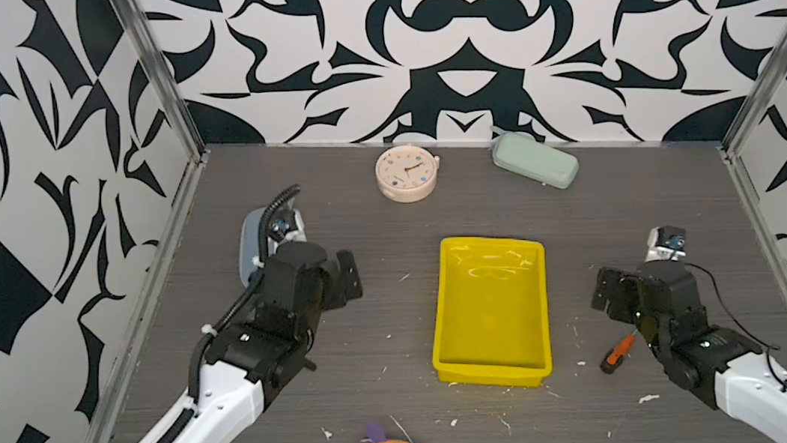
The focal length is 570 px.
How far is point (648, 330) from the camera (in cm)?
71.0
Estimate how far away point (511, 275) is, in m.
1.031
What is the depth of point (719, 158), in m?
1.242
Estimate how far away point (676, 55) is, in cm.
112.2
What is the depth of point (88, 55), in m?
0.909
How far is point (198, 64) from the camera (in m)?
1.127
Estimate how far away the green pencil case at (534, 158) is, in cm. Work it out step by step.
Opposite edges: (491, 141), (578, 176)
Physical size ≈ 19.9 cm
Size in the image = sqrt((578 - 491)^2 + (176 - 141)^2) = 94 px
Depth = focal length * physical size / size in the image = 570 * 19.9 / 94 = 120.7 cm
